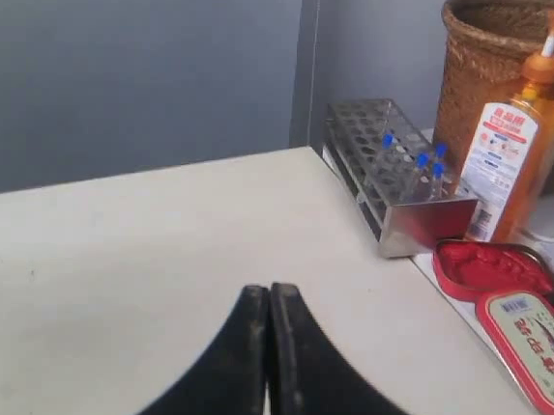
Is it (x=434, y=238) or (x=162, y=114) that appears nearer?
(x=434, y=238)

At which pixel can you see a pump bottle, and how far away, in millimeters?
(510,154), 540 millimeters

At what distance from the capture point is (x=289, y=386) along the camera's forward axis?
0.245ft

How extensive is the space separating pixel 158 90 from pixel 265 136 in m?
0.298

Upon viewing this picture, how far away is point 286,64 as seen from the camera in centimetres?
108.7

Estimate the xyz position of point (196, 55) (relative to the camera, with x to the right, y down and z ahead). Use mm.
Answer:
(-167, -316, 980)

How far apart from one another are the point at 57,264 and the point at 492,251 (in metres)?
0.527

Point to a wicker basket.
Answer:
(490, 47)

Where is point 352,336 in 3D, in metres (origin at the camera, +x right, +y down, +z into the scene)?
(0.081, 0.139, 0.522)

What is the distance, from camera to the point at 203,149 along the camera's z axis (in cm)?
112.7

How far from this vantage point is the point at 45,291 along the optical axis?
0.548 m

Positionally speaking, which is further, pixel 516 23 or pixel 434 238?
pixel 516 23

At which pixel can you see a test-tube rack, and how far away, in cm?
(389, 173), 60.9 cm

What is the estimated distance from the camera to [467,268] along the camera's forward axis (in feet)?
1.897

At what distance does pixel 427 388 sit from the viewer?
1.568 feet

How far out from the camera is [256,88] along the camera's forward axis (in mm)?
1089

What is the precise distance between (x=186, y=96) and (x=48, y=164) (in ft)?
1.045

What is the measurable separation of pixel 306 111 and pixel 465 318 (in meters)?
0.734

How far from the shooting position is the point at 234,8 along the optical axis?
956 millimetres

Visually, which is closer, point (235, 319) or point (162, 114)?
point (235, 319)
